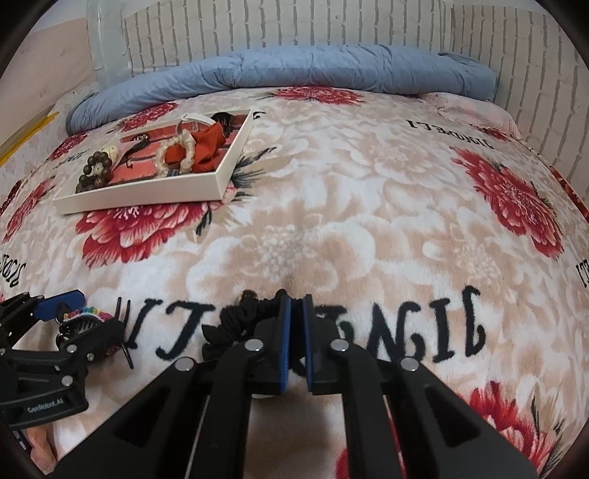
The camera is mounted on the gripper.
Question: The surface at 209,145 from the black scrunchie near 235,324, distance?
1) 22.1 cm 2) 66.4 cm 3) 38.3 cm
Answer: 1)

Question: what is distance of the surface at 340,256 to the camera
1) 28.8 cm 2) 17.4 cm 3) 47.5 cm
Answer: 2)

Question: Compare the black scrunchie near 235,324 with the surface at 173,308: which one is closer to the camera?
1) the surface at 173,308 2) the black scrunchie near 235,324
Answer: 2)

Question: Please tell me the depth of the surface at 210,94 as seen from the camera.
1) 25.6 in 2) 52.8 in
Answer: 1)

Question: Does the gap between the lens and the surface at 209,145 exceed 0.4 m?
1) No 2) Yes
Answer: 1)

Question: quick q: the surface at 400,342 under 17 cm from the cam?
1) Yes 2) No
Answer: 1)

